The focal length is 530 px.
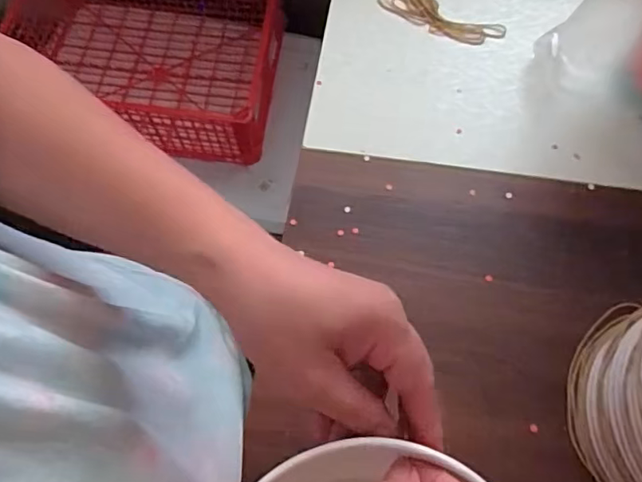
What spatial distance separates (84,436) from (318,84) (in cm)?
37.7

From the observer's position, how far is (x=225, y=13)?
1.075 metres

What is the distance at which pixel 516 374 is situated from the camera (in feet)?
1.323

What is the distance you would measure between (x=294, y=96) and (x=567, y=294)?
2.648 feet

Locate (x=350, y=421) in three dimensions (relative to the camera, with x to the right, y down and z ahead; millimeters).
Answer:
(14, 86, 257)

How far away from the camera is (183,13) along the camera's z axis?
3.565 ft

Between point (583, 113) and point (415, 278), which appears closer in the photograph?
point (415, 278)

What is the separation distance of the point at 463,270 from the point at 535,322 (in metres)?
0.068

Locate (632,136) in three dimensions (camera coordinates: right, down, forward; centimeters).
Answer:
(28.8, -9.6, 47.9)

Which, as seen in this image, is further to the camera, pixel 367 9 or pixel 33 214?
pixel 367 9

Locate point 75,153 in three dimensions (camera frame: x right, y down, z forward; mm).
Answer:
(-123, -44, 270)

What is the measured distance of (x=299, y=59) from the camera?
3.666ft

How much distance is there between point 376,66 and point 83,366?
0.390m

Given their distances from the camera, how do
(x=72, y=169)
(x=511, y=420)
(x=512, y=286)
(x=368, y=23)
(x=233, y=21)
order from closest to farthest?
(x=72, y=169)
(x=511, y=420)
(x=512, y=286)
(x=368, y=23)
(x=233, y=21)

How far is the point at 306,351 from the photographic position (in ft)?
0.801

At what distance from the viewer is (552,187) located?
0.469m

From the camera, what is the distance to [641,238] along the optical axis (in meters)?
0.446

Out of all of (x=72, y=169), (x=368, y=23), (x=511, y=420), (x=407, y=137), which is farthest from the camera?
(x=368, y=23)

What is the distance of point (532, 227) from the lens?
45.4 centimetres

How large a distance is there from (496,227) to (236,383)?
25.3 cm

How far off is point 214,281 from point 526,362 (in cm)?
26.8

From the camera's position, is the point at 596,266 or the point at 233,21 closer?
the point at 596,266

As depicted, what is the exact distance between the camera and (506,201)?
463 mm
